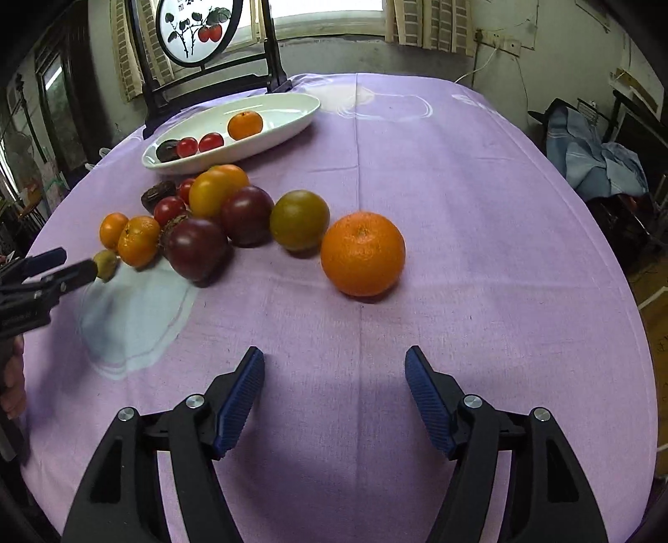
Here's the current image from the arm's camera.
[request] What's the distance from my viewpoint to the point at (127, 206)? Roughly is fine. Use a full sentence.
[reply] The point at (127, 206) appears at a camera distance of 24 centimetres.
[request] Is the gap between the camera and the point at (269, 170) smaller than 10 centimetres? Return a boolean.
[reply] false
[request] Is it the case that the point at (540, 397) lies farther from the camera than the point at (471, 244)? Return a boolean.
[reply] false
[request] Quick one: depth of the point at (169, 239)? Roughly is fine. Use a full sentence.
[reply] The point at (169, 239) sits 14 centimetres from the camera.
[request] how far away is the point at (255, 419) from the camera in this shot
Roughly is fine. Use a full sentence.
[reply] Measured from the camera, the point at (255, 419) is 11 centimetres away.
[request] What distance is the point at (377, 382) from the camera at? Roughly is fine. Use a full sentence.
[reply] The point at (377, 382) has a depth from the camera of 11 centimetres.
[request] distance the point at (169, 239) and the point at (540, 397)
Roughly is fine. Use a full sentence.
[reply] The point at (169, 239) and the point at (540, 397) sit about 24 centimetres from each other.
